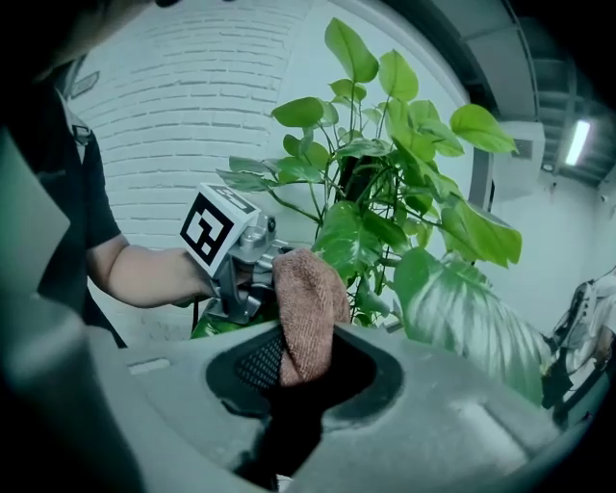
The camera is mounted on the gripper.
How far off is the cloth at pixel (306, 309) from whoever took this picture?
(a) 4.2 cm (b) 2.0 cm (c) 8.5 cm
(c) 8.5 cm
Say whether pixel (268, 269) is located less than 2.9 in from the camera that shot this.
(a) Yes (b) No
(b) No
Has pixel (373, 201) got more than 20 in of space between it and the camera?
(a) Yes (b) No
(b) No
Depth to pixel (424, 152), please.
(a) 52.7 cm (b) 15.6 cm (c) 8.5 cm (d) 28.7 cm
(b) 15.6 cm
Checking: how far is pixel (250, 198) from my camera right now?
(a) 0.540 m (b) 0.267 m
(a) 0.540 m
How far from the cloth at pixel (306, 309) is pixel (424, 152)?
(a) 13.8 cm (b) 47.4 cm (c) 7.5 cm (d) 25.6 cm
(d) 25.6 cm
